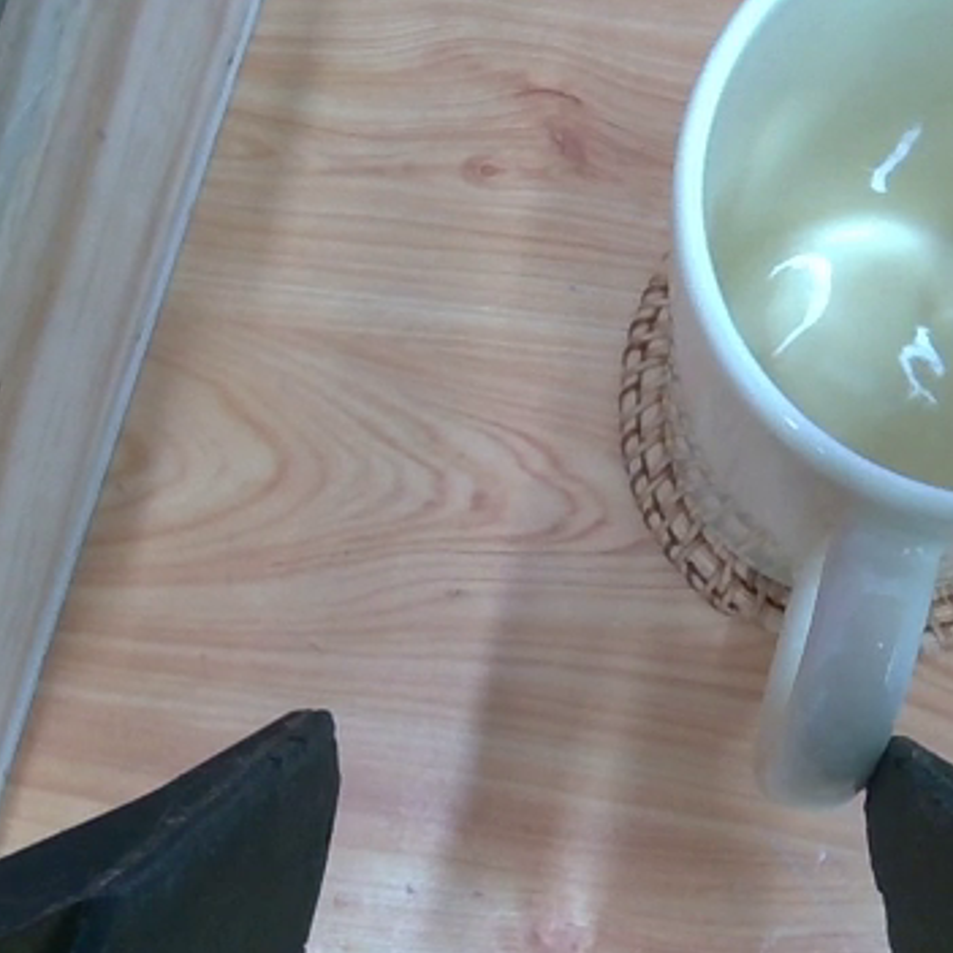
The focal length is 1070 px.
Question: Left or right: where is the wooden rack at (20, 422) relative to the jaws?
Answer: Aligning the TCP with the wooden rack at (20, 422) requires a shift to the left.

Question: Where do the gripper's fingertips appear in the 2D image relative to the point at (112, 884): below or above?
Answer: In the 2D image, the gripper's fingertips are above the point at (112, 884).

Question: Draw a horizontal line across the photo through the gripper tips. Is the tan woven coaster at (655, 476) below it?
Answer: No.

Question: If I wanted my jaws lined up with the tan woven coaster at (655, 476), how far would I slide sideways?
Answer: Measured left/right from the fingertips, the tan woven coaster at (655, 476) sits 0.01 m to the right.

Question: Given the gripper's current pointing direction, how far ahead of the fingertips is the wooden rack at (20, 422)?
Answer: Along where the gripper points, the separation between its tips and the wooden rack at (20, 422) is 0.07 m.

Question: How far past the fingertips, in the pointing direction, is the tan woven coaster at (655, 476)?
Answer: The forward offset of the tan woven coaster at (655, 476) from the gripper's fingertips along the approach axis is 0.08 m.

